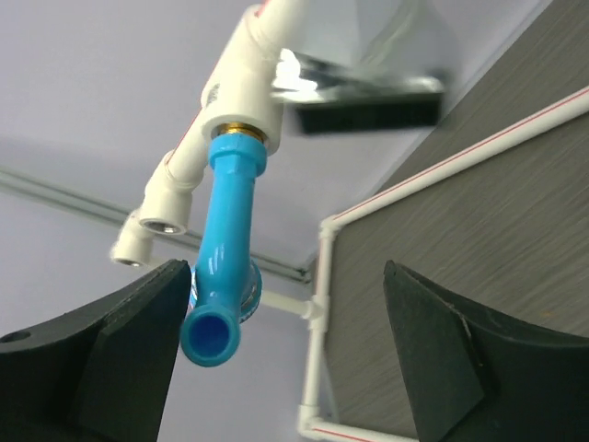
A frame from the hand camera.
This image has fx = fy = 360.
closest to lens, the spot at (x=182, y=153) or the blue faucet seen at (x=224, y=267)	blue faucet seen at (x=224, y=267)
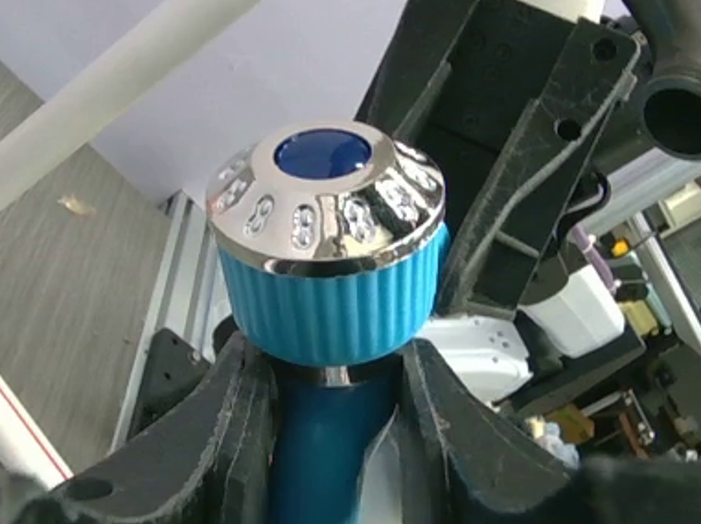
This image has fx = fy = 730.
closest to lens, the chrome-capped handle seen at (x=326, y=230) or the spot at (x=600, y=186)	chrome-capped handle seen at (x=326, y=230)
